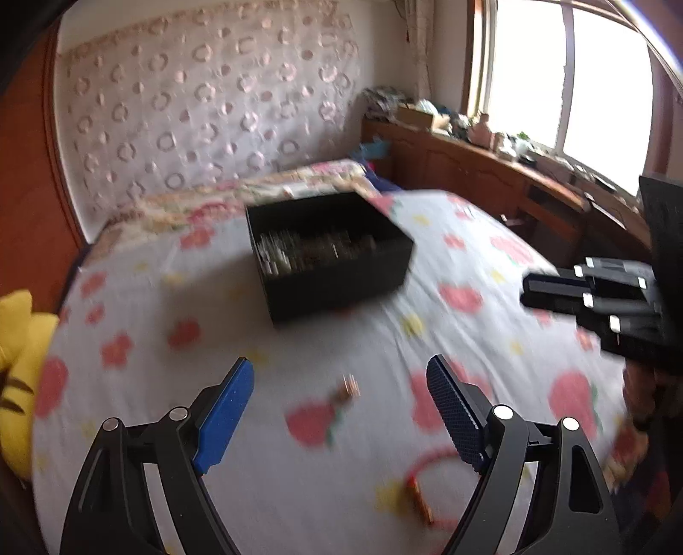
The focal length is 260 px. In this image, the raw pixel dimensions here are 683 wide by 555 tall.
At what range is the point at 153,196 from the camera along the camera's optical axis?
1.01 m

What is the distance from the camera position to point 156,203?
96.5 cm

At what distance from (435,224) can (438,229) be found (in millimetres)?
16

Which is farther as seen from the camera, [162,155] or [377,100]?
[377,100]

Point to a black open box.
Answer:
[329, 256]

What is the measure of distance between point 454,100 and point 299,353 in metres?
2.15

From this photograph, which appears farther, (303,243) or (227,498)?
(303,243)

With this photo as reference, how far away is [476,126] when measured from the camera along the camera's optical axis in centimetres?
125.4

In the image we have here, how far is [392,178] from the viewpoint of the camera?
6.041 feet

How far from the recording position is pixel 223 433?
7.4 centimetres

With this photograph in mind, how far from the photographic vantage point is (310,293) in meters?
0.20

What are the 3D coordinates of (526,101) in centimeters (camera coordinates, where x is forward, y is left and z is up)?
(107.3, -124.2, 127.0)

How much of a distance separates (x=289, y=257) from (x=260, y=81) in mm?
1901

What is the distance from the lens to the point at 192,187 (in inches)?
64.59

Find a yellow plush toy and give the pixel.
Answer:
(17, 367)

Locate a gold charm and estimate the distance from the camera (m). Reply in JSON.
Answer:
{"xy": [422, 504], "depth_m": 0.109}

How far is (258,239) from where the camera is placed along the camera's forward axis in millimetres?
271

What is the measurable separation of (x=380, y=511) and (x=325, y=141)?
86.74 inches

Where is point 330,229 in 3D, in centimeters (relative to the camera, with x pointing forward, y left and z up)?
(30.1, 1.2, 7.2)

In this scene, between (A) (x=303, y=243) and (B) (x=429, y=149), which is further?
(B) (x=429, y=149)

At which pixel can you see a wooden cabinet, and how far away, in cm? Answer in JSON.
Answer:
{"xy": [491, 179], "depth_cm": 113.9}
